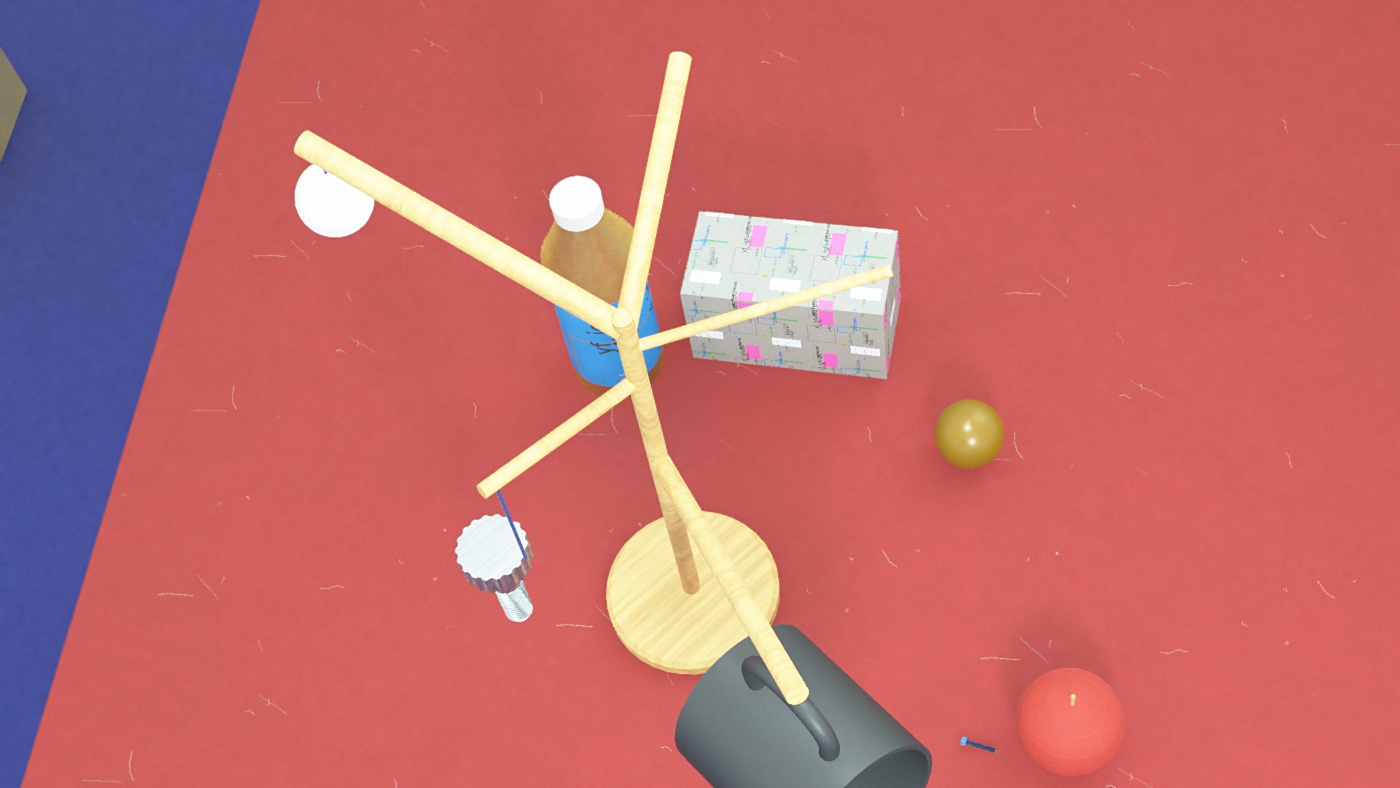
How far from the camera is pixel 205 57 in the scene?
2643 mm

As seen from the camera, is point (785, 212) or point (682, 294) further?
point (785, 212)

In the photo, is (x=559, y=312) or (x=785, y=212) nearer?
(x=559, y=312)

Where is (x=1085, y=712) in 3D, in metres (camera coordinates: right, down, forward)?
(0.213, 0.176, 1.137)

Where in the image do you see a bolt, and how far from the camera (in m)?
(497,563), 1.071 m

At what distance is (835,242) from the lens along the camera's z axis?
1285 millimetres

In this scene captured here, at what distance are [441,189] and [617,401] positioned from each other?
18.02 inches

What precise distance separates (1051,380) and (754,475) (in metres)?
0.199

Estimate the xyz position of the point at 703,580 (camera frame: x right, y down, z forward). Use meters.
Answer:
(0.002, 0.113, 1.248)

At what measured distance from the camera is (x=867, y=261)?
1.275 meters

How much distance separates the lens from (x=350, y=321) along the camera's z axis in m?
1.389

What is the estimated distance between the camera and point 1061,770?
114.8 centimetres

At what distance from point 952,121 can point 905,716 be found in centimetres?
43.8

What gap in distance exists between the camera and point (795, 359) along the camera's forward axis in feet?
4.336

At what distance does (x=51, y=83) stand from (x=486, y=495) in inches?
73.36

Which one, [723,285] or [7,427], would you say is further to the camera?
[7,427]

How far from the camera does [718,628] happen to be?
4.038 ft

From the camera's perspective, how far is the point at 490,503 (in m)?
1.307
